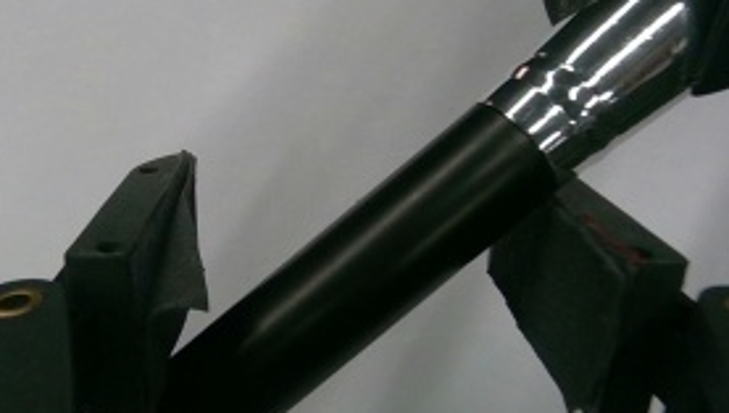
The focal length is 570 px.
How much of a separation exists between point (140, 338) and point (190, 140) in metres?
0.136

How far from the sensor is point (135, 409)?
0.233 ft

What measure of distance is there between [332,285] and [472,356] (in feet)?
0.288

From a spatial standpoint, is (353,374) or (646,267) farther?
(353,374)

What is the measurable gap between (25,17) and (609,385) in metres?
0.268

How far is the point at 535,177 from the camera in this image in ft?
0.244

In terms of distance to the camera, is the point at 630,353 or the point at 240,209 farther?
the point at 240,209

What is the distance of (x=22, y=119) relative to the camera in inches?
8.22

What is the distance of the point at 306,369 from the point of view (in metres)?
0.077

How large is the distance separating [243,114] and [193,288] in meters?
0.121

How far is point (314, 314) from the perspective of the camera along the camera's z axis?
0.247ft

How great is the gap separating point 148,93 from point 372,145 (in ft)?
0.296

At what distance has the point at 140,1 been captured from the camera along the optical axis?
0.231m

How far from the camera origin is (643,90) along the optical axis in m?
0.077

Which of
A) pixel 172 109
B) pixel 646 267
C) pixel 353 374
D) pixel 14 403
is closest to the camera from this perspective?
pixel 14 403

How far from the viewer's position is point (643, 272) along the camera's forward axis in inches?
2.72

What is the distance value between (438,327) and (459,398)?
1.8 cm

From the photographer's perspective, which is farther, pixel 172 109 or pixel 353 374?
pixel 172 109

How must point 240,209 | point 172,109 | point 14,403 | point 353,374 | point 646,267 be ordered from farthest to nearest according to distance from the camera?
point 172,109 > point 240,209 > point 353,374 > point 646,267 > point 14,403

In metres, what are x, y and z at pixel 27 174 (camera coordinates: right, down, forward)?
(-0.125, -0.011, 0.196)

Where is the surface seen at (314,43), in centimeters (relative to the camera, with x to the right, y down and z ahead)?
(-1.9, -6.0, 20.7)

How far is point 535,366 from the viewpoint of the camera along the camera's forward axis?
150 millimetres

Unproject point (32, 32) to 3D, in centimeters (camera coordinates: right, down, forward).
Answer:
(-14.7, -7.7, 23.1)
